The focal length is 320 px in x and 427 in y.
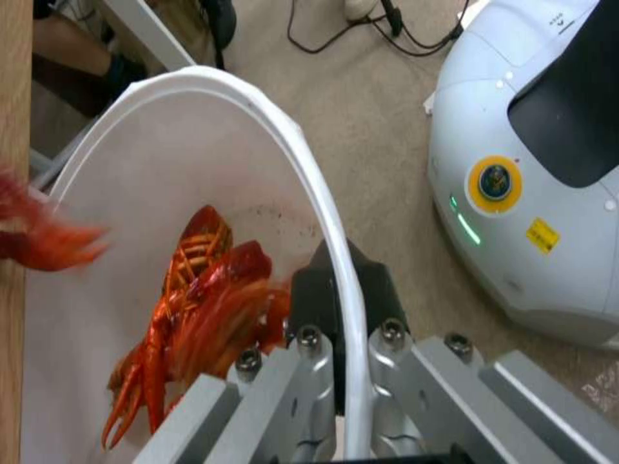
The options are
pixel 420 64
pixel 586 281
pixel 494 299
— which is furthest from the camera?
pixel 420 64

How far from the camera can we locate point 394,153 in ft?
3.011

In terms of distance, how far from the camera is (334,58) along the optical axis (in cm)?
110.8

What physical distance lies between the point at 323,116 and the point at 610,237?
768 mm

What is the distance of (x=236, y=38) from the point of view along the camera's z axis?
1339 millimetres

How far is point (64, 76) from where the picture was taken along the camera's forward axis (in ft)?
4.406

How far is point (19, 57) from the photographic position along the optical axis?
167mm

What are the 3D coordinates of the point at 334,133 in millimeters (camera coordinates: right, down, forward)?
(86, -242, 1019)

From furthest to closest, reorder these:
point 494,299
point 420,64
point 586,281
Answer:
1. point 420,64
2. point 494,299
3. point 586,281

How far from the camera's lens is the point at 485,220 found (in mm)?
563

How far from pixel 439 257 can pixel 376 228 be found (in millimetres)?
173

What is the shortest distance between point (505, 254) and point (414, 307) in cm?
26.9

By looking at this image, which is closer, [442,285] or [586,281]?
[586,281]

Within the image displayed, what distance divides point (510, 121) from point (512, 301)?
0.254 metres

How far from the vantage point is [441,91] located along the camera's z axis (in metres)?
0.669

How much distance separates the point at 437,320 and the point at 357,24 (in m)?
0.809

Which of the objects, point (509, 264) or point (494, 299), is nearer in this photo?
point (509, 264)

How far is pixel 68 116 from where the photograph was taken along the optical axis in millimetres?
1713

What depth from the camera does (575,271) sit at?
49.6 centimetres

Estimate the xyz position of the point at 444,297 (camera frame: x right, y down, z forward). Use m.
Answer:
(0.332, 0.117, 0.764)

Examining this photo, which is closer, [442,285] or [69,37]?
[442,285]

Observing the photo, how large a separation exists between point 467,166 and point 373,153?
1.241 ft

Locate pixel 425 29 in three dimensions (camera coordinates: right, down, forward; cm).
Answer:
(37.4, -48.9, 99.6)
